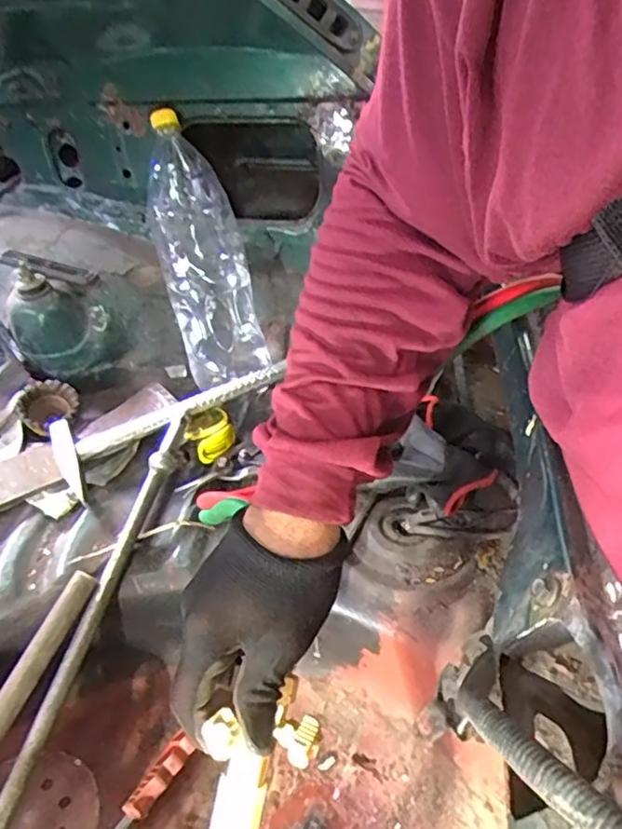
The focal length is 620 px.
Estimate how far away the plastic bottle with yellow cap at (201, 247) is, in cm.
73.1
